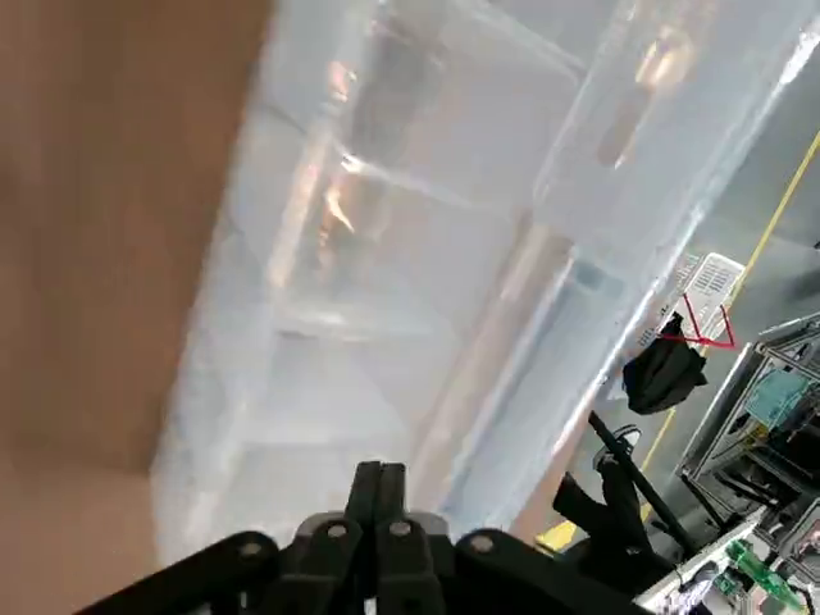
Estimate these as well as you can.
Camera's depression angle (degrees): 46
